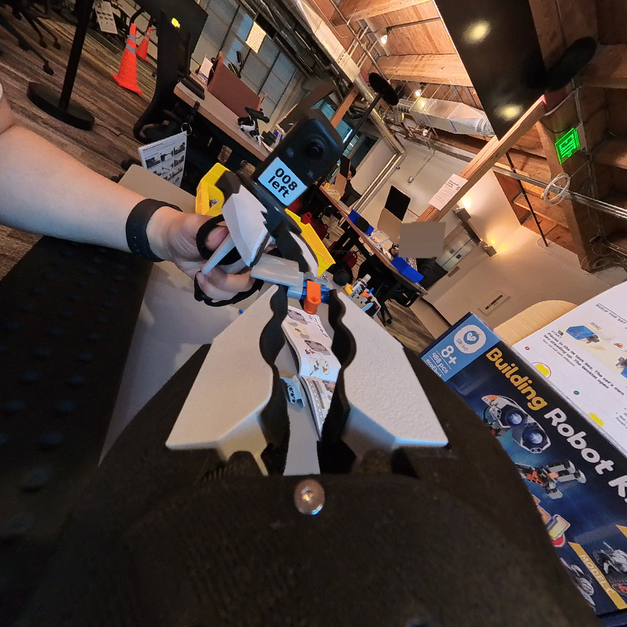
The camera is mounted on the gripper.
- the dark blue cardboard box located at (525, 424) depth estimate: 33 cm
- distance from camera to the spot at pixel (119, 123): 258 cm
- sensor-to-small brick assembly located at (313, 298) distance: 14 cm
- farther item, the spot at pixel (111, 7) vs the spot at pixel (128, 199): the spot at pixel (111, 7)
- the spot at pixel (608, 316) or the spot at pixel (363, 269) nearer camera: the spot at pixel (608, 316)
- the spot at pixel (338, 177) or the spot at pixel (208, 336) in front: the spot at pixel (208, 336)
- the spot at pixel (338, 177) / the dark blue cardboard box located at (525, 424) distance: 382 cm
